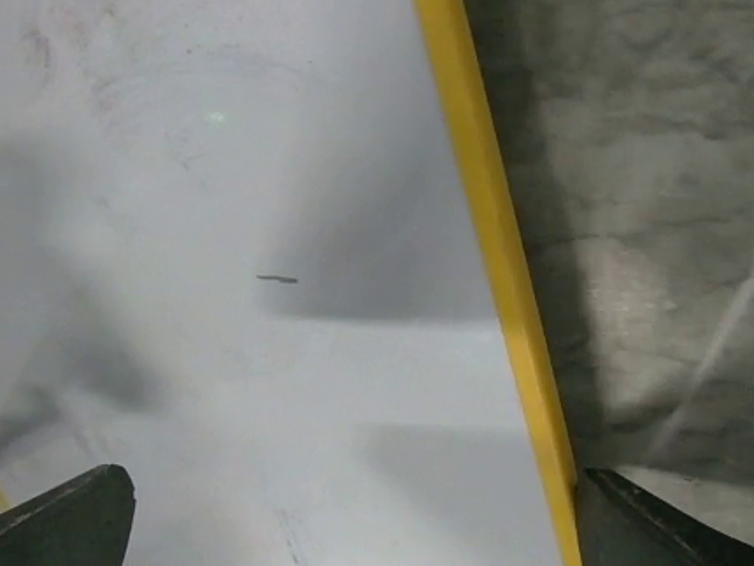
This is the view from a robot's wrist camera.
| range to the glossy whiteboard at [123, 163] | 189 mm |
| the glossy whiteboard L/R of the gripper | Left |
